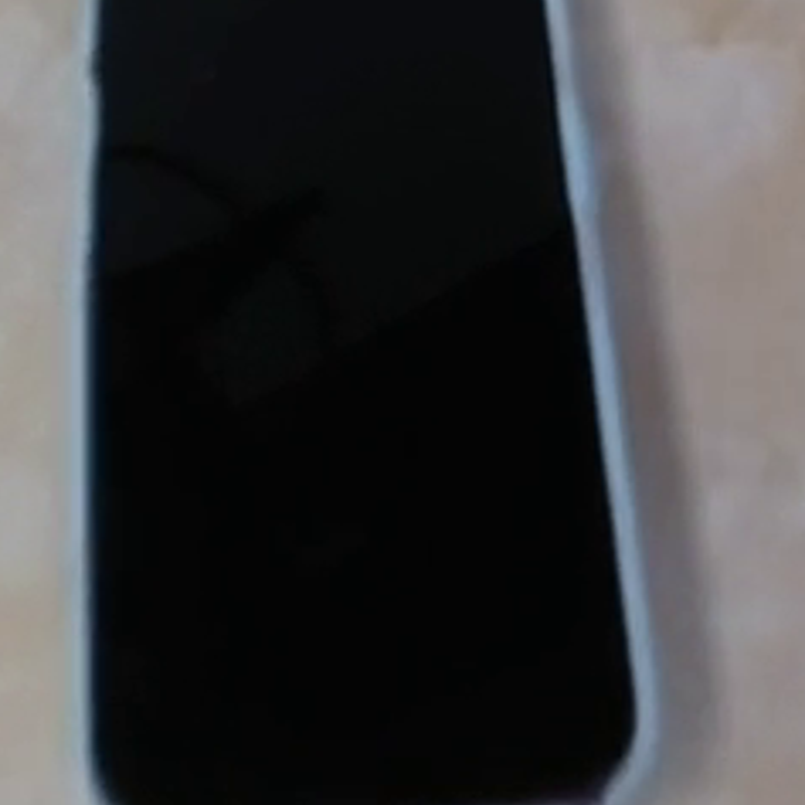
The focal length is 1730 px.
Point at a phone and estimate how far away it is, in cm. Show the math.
Location: (371, 640)
Endpoints: (83, 389), (611, 349)
Size in the image = √((611 − 83)² + (389 − 349)²) = 530 px
Real size ≈ 7.3 cm
Distance from the camera = focal length × real size ÷ size in the image = 1730 × 7.3 ÷ 530 = 23.8 cm
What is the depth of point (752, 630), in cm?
23.0
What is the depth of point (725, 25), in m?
0.27
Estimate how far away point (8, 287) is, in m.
0.26
